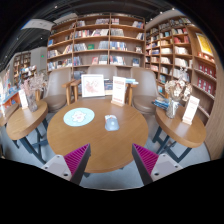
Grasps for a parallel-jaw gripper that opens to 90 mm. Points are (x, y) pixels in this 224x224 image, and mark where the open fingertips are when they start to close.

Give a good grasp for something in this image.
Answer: [[102, 124], [118, 121]]

